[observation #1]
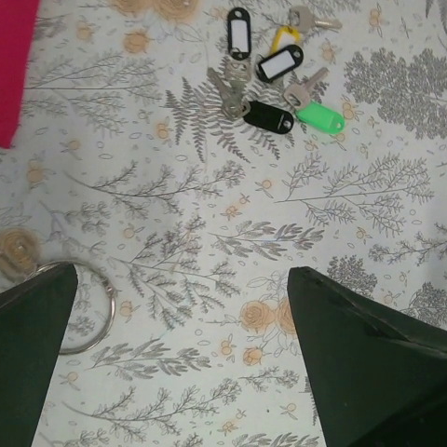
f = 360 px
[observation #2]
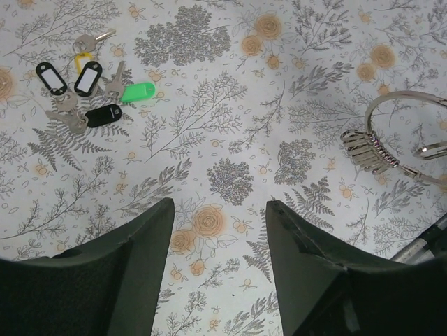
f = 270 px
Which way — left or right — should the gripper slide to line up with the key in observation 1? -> right
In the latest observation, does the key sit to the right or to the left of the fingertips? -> left
